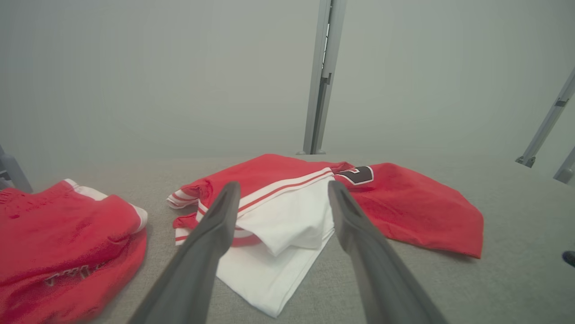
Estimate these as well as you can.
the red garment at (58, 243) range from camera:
16.7 cm.
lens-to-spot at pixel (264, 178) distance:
26.4 cm.
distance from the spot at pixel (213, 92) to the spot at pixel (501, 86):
99.3 cm.
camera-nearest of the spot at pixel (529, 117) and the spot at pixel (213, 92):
The spot at pixel (213, 92).
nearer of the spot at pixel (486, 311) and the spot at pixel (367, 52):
The spot at pixel (486, 311).
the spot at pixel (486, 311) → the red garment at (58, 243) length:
36.8 cm.
